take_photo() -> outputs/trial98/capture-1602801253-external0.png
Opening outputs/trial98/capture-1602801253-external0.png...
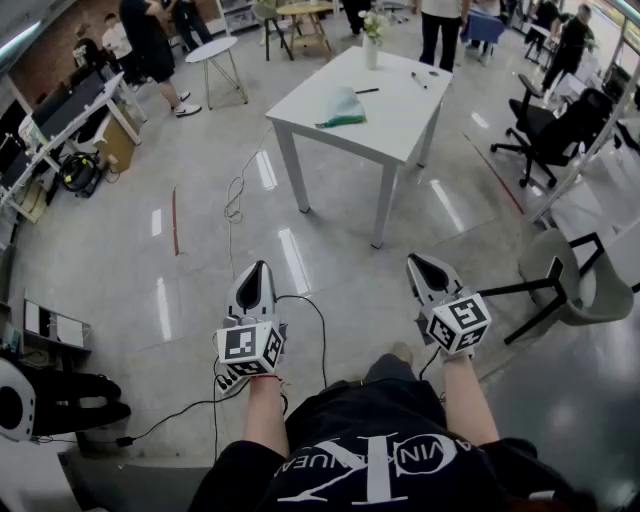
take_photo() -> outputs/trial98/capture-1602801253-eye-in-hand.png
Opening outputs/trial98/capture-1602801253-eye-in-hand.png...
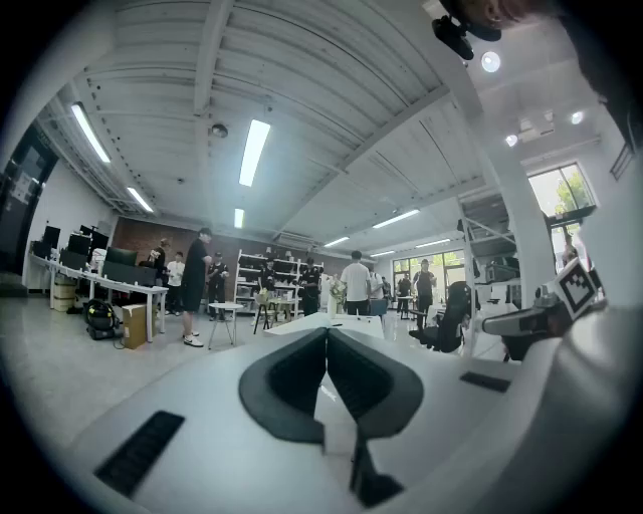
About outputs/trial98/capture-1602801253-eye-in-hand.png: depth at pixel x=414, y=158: 1.90 metres
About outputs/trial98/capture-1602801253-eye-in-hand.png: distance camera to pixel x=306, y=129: 1.60 metres
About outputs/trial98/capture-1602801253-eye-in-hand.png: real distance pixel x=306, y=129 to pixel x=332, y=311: 2.13 metres
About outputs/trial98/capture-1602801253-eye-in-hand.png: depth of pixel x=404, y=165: 2.11 metres
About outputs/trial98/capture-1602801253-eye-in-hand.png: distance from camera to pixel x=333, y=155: 2.04 metres
